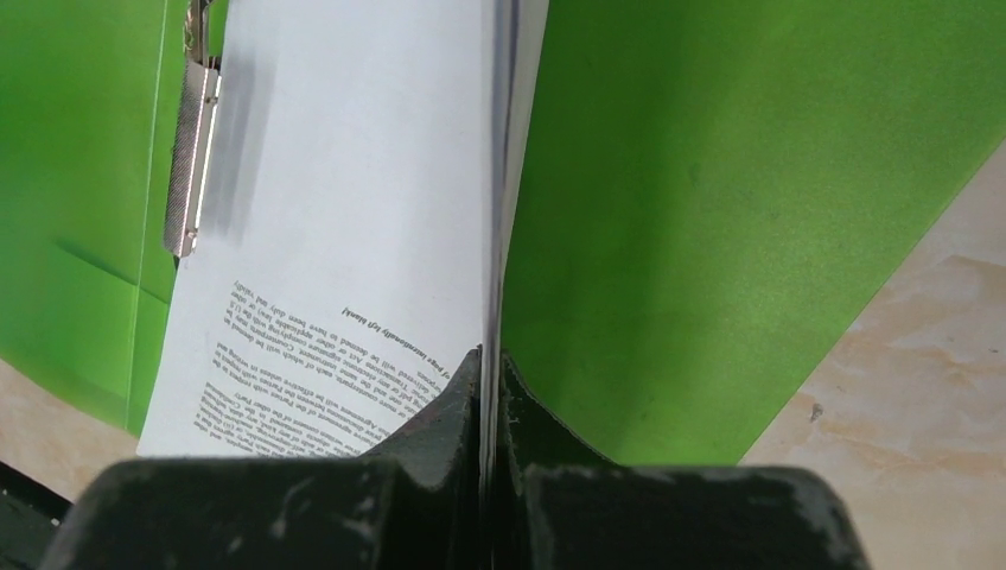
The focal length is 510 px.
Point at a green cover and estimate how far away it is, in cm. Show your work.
Position in the image: (766, 131)
Endpoints: (515, 231), (924, 231)
Apparent size = 924 - 515 = 409 px
Actual size: about 11.3 cm
Depth = focal length * actual size / apparent size = 510 * 11.3 / 409 = 14.1 cm
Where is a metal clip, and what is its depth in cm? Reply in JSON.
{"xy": [201, 83], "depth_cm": 16.7}
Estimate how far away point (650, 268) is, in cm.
15.9
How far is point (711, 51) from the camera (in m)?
0.14
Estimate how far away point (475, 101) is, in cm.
16.0
